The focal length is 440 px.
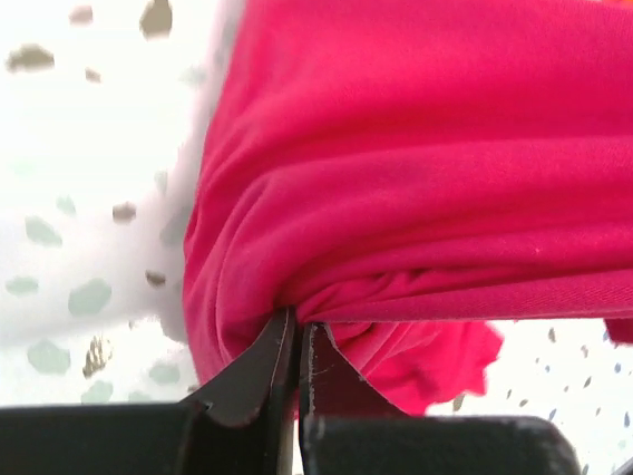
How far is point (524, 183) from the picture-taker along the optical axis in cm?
11.9

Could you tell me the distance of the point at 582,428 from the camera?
0.434m

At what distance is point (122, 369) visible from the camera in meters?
0.213

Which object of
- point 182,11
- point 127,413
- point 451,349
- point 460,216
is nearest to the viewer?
point 127,413

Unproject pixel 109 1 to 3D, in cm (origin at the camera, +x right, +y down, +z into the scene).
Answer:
(-9.4, -10.7, 19.9)

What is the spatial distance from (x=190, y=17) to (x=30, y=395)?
0.193 m

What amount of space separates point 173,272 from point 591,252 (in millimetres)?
182

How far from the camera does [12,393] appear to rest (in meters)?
0.191

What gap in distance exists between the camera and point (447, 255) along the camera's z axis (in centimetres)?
12.2

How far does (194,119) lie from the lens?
0.221 metres

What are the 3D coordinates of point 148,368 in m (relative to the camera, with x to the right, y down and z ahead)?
(-0.085, 0.066, 0.219)

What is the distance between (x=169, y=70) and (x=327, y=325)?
0.158m

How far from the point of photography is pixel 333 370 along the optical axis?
3.55 inches

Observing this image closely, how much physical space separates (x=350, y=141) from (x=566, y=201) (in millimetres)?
73

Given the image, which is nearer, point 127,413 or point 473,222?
point 127,413

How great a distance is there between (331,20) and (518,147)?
3.77 inches

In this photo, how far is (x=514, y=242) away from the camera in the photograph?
0.388 ft

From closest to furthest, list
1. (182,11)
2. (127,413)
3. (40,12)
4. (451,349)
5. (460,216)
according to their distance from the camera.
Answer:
1. (127,413)
2. (460,216)
3. (40,12)
4. (182,11)
5. (451,349)

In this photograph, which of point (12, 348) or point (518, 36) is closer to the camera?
point (518, 36)

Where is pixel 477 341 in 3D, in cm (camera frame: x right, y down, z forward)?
(11.4, 7.4, 30.4)

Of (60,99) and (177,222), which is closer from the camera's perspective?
(60,99)

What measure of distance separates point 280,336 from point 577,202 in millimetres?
89

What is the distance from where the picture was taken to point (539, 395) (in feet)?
1.285
